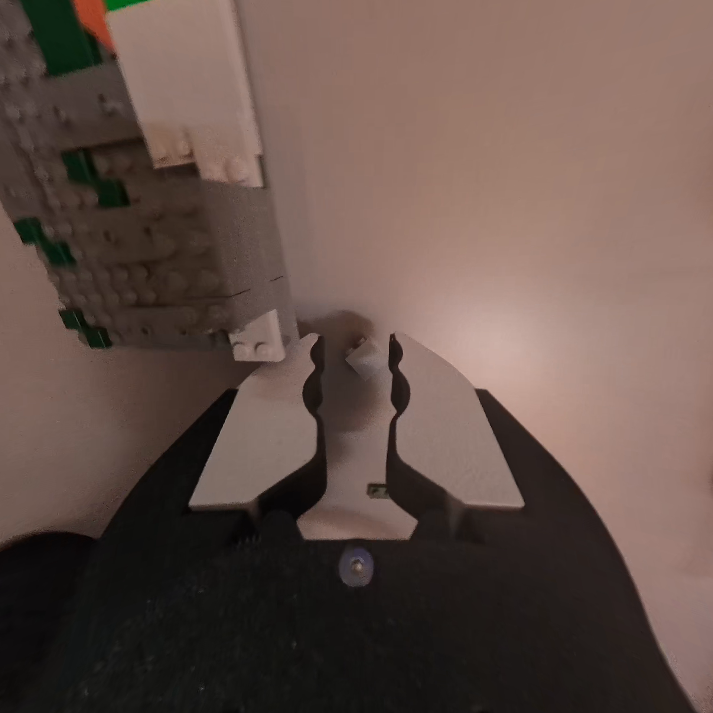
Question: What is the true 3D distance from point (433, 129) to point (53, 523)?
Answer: 0.301 metres

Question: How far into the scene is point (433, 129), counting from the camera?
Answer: 0.145 metres

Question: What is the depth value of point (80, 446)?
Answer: 0.167 metres

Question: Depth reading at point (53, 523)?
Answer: 0.175 metres

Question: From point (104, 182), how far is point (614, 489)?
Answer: 0.300 metres

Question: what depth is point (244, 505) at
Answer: 0.062 metres

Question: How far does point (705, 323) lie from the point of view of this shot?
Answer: 0.174 metres

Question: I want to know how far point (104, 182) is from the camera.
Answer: 0.090 metres

